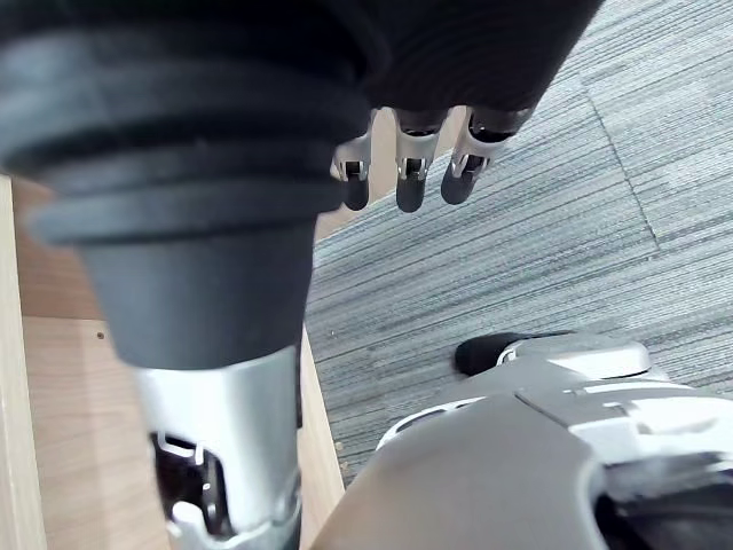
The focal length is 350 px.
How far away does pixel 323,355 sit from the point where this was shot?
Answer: About 67.8 cm.
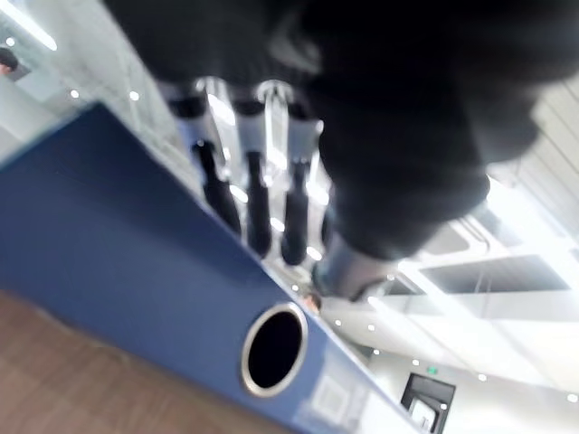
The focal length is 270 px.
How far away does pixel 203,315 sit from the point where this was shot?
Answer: About 7.2 cm.
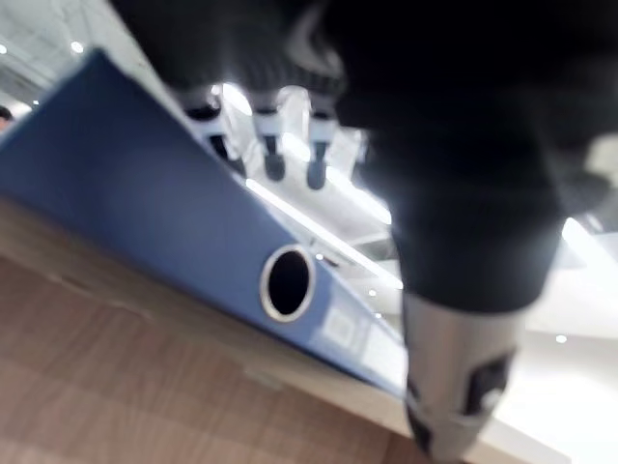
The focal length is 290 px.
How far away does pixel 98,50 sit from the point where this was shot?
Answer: About 6.4 cm.
